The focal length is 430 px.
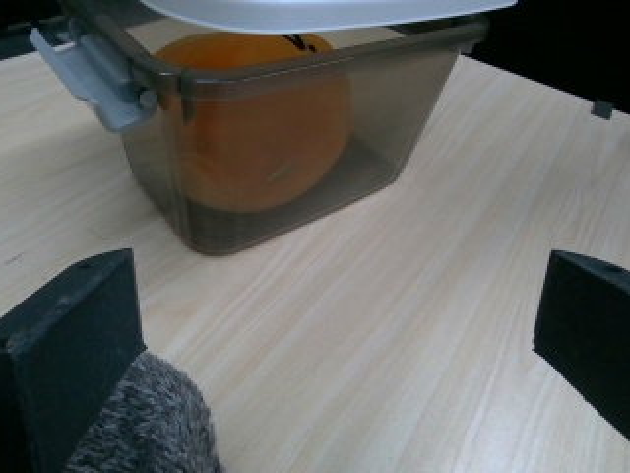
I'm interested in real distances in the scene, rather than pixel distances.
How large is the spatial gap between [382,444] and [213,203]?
0.499 ft

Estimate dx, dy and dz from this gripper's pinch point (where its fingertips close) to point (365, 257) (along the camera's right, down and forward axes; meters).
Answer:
(0.028, 0.007, 0.178)

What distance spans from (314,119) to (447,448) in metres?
0.181

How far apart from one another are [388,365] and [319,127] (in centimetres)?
13.8

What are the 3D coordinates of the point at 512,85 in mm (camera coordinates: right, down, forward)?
(244, -187, 536)

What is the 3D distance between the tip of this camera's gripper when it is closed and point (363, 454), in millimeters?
129

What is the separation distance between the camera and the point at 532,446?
215 mm

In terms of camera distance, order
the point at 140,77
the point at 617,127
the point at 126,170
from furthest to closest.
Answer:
the point at 617,127 → the point at 126,170 → the point at 140,77

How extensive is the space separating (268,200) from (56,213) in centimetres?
14.8

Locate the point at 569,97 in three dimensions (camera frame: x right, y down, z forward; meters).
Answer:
(0.312, -0.170, 0.533)

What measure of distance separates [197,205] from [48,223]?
0.114 meters

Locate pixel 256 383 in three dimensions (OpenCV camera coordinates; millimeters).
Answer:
(-30, 75, 218)

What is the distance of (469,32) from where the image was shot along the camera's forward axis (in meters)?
0.262

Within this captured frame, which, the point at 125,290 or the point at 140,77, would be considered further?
the point at 140,77

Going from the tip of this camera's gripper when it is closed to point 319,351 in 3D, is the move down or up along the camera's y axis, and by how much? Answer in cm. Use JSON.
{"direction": "down", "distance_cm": 5.6}

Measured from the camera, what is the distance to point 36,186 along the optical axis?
296 mm

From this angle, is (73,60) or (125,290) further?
(73,60)

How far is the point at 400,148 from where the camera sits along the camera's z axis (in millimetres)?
321

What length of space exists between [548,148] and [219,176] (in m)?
0.355

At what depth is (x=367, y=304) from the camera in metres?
0.263

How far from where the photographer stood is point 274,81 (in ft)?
0.619

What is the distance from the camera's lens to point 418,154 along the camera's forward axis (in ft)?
1.290

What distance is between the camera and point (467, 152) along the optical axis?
408 mm

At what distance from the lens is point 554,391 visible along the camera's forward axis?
0.785 feet

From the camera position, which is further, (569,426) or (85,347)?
(569,426)

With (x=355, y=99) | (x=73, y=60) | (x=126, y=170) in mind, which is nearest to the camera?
(x=73, y=60)

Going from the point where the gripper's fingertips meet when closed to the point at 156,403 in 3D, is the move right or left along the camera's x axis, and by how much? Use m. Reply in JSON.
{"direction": "left", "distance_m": 0.064}
